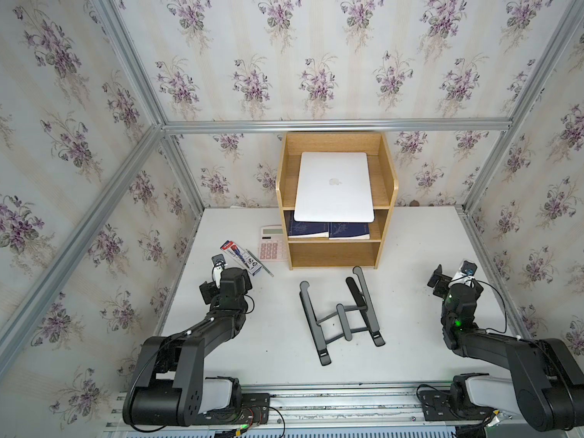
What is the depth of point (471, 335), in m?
0.632
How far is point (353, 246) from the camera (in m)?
1.073
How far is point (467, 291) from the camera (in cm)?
69.5
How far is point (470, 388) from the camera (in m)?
0.638
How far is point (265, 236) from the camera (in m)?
1.106
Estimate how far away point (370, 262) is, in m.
1.024
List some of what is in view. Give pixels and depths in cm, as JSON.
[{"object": "pink white calculator", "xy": [272, 243], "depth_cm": 108.1}]
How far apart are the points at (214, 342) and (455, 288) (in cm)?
56.7
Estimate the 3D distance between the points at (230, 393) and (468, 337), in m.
0.554
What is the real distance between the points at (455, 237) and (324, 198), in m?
0.648
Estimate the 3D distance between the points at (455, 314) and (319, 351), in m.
0.397
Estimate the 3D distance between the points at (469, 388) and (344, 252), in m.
0.571
